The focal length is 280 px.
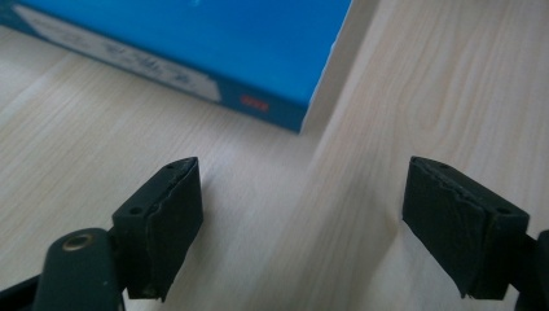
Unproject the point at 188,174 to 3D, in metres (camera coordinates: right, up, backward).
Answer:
(-0.025, -0.005, -0.082)

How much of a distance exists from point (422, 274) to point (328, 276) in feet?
0.119

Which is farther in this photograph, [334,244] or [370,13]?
[370,13]

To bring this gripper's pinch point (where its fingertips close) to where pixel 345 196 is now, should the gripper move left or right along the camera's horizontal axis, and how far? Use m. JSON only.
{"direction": "right", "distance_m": 0.019}

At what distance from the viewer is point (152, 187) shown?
7.1 cm

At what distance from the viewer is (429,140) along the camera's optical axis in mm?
128

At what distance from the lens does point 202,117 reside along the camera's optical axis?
124 millimetres

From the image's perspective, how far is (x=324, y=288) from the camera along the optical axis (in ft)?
0.330

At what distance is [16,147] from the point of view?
0.368ft

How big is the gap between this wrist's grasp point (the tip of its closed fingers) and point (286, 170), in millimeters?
6

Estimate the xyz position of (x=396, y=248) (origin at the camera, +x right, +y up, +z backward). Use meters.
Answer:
(0.047, -0.036, -0.108)

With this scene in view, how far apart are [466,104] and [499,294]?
0.103 metres

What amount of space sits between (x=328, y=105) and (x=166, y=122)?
2.88 inches

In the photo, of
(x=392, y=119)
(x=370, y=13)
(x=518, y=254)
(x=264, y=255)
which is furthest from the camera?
(x=370, y=13)

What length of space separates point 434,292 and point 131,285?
0.334 ft

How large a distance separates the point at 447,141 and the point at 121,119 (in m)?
0.146

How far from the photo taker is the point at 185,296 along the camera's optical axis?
0.316 ft

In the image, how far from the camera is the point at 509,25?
163mm

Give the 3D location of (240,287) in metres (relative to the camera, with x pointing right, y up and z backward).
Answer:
(-0.012, -0.046, -0.099)

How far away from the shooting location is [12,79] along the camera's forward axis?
0.124 metres

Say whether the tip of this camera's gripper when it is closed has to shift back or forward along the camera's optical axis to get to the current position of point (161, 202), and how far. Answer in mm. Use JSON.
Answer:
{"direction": "back", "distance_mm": 47}

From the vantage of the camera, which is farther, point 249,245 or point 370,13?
point 370,13

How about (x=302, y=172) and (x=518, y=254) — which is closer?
(x=518, y=254)

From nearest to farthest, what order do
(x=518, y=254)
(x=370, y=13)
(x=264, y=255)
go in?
(x=518, y=254) < (x=264, y=255) < (x=370, y=13)

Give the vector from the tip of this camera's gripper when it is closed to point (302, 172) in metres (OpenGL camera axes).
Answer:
(0.002, 0.000, -0.004)

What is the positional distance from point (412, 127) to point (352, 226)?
5.6 cm

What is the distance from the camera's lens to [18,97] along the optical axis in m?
0.120
